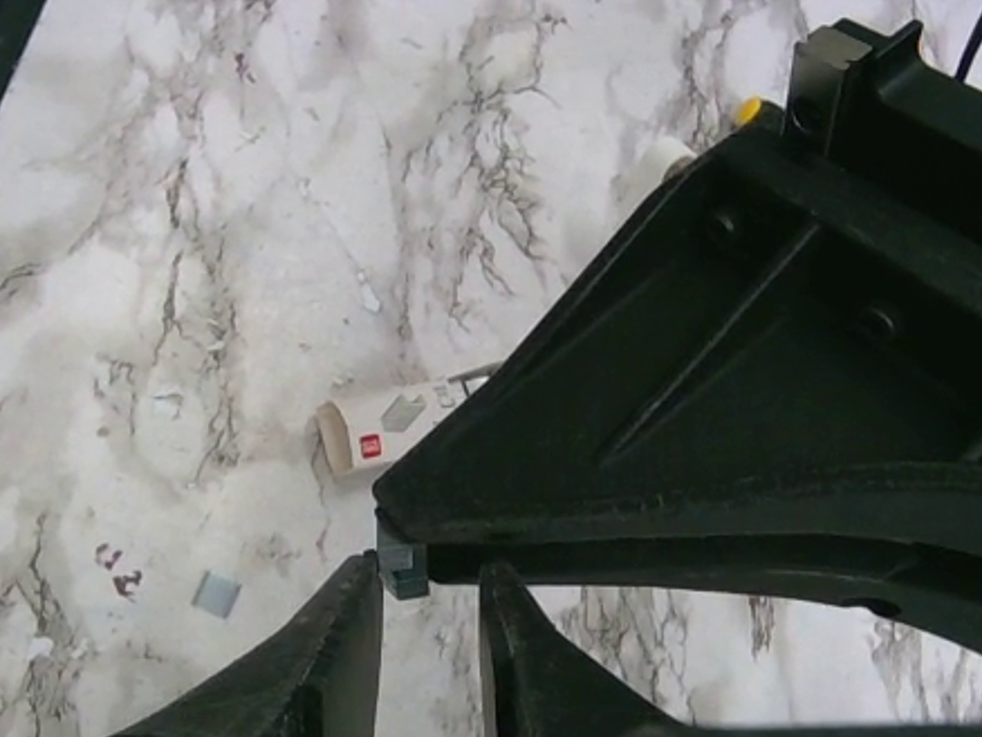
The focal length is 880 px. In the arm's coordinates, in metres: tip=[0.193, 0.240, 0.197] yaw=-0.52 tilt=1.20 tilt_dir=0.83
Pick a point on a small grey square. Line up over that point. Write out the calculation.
Small grey square: pixel (218, 594)
Spot straight below the gripper: (427, 583)
Error right in the image ≈ 0.005 m, after correcting for the viewing angle (in raw pixels, the point is left of the landing spot)
Error up in the image ≈ 0.021 m
Image right, in the arm's axes = (cos(yaw), sin(yaw)) = (cos(-0.52), sin(-0.52)) = (0.868, -0.497)
Image up, in the arm's axes = (-sin(yaw), cos(yaw)) = (0.497, 0.868)
Move = error right * image right + error up * image up = 0.005 * (0.868, -0.497) + 0.021 * (0.497, 0.868) = (0.015, 0.016) m
Target = tip + move = (0.193, 0.240) + (0.015, 0.016) = (0.208, 0.256) m
Distance to move = sqrt(0.015^2 + 0.016^2) = 0.022 m
Lined up before the move (within 0.02 m)? 0.022 >= 0.02, so no
